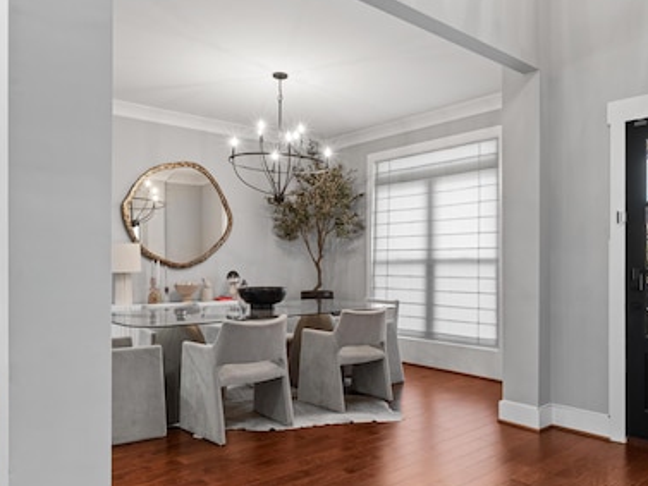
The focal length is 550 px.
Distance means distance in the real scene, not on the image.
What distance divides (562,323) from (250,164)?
14.2ft

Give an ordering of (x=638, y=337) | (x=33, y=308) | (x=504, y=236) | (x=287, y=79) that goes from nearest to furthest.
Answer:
(x=33, y=308)
(x=638, y=337)
(x=504, y=236)
(x=287, y=79)

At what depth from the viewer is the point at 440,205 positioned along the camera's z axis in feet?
19.9

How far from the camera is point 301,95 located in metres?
5.59

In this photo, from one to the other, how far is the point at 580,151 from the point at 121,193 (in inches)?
179

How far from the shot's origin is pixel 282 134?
537 cm

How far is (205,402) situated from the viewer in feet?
11.9

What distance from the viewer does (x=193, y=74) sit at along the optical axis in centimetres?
505

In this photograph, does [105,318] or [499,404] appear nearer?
[105,318]

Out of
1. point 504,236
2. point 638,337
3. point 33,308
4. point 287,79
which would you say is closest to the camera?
point 33,308

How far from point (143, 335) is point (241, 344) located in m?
0.81

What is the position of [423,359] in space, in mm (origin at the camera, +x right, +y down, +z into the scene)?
(1127, 1315, 6080)

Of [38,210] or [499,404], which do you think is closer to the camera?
[38,210]

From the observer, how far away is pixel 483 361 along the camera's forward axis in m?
5.41

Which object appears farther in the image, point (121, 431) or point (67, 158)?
point (121, 431)

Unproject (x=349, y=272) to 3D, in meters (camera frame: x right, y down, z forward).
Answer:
(0.35, 0.39, 7.15)

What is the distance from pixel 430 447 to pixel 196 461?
1407 millimetres

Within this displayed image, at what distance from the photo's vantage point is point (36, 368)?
1741 millimetres

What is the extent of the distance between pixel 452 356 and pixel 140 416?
3.31 metres

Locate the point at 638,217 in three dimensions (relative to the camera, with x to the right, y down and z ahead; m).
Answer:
(1.98, -0.16, 3.35)

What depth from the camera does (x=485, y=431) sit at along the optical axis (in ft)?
12.0

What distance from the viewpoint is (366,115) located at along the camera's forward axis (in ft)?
20.7

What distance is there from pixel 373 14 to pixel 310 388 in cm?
282
